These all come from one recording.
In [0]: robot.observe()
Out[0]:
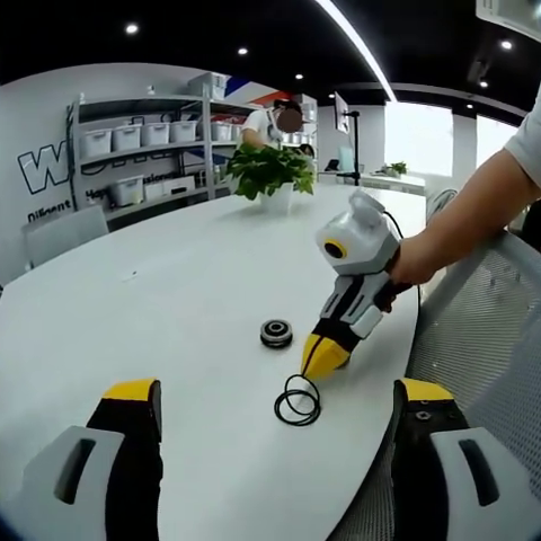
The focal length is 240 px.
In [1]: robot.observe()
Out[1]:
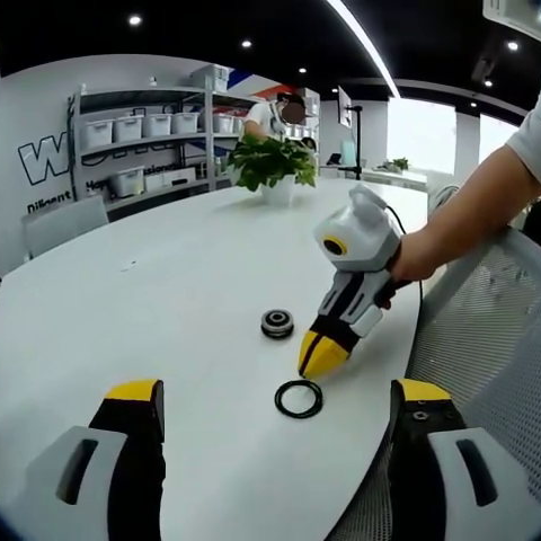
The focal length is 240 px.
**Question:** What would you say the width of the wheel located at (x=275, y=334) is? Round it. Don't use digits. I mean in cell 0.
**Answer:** Four centimetres.

